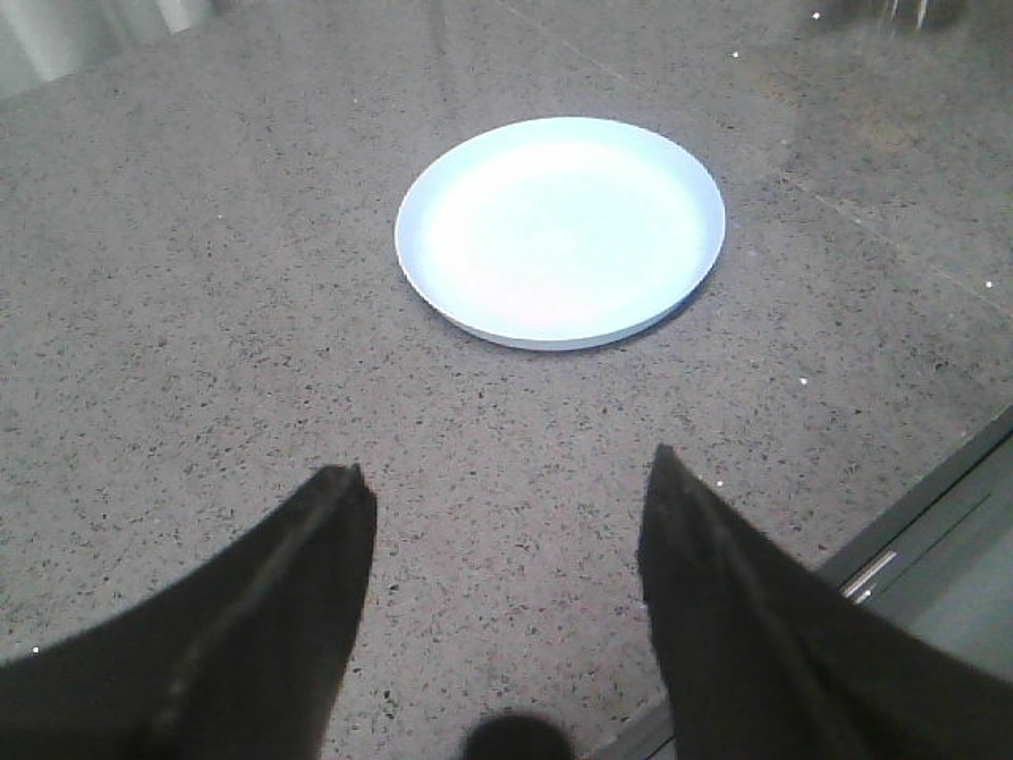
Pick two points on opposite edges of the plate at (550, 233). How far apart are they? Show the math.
Real span ≈ 18.1 cm
Opposite edges: (395, 247), (724, 220)
Apparent span = √((724 − 395)² + (247 − 220)²) = 330 px
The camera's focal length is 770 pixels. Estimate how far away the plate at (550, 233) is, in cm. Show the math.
Distance = focal length × real span ÷ apparent span = 770 × 18.1 ÷ 330 = 42.2 cm
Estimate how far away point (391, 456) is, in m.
0.368
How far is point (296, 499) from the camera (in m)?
0.103
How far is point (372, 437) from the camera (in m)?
0.376
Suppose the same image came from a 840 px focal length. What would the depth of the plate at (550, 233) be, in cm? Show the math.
Distance = focal length × real span ÷ apparent span = 840 × 18.1 ÷ 330 = 46.1 cm
